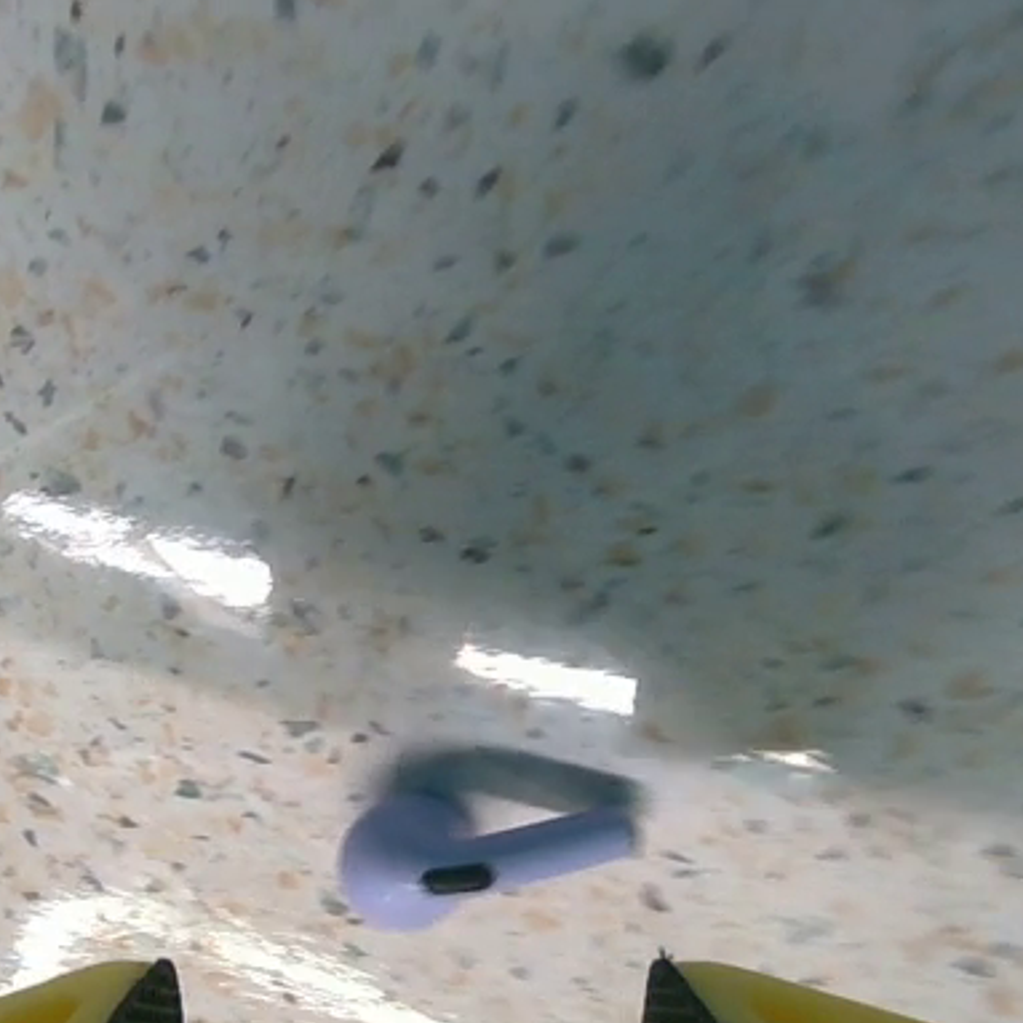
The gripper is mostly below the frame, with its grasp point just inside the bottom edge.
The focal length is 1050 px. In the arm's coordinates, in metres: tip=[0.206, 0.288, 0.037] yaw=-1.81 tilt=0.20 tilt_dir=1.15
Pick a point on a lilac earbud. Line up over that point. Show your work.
Lilac earbud: pixel (418, 853)
Spot straight below the gripper: (449, 859)
Error right in the picture: about -0.004 m
Error up in the picture: about 0.000 m
Picture right, in the arm's axes = (cos(yaw), sin(yaw)) = (cos(-1.81), sin(-1.81)) = (-0.237, -0.972)
Picture up, in the arm's axes = (-sin(yaw), cos(yaw)) = (0.972, -0.237)
Move = error right * picture right + error up * picture up = -0.004 * (-0.237, -0.972) + 0.000 * (0.972, -0.237) = (0.001, 0.004) m
Goal = tip + move = (0.206, 0.288) + (0.001, 0.004) = (0.207, 0.292) m
Length of the move = sqrt(0.001^2 + 0.004^2) = 0.004 m
Lined up before the move (within 0.02 m)? 0.004 < 0.02, so yes
